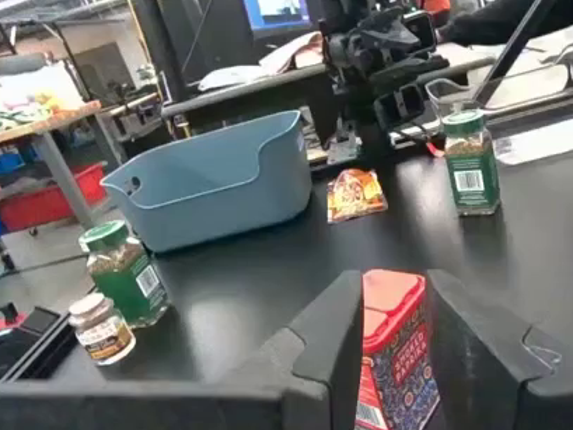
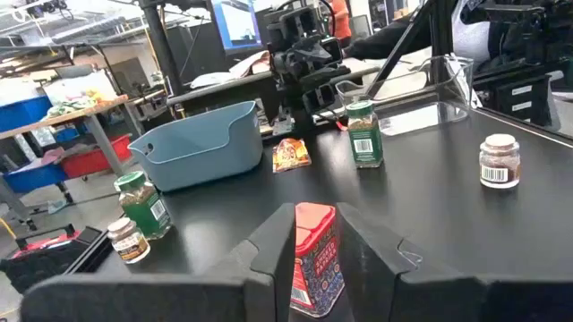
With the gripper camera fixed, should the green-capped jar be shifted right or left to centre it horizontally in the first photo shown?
Right
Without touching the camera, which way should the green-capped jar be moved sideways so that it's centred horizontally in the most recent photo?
Right
